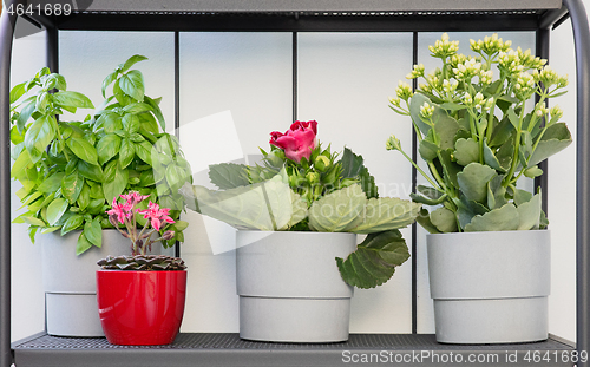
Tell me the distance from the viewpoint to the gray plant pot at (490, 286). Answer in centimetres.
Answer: ~89.3 centimetres
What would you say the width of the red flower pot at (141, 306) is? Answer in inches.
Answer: ~3.7 inches
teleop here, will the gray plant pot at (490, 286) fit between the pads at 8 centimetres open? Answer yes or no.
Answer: no
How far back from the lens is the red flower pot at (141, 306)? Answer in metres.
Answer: ~0.879 metres
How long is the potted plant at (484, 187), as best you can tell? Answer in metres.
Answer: ~0.347 metres
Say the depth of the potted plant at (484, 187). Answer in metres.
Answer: ~0.893 metres
